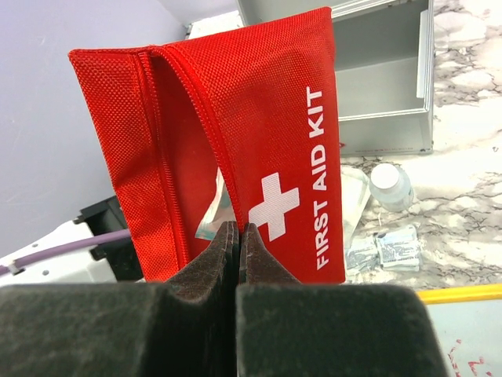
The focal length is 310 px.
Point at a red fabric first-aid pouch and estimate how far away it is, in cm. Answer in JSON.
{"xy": [239, 101], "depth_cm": 12.2}
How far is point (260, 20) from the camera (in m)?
0.480
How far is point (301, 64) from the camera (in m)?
0.147
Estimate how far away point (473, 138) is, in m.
0.389
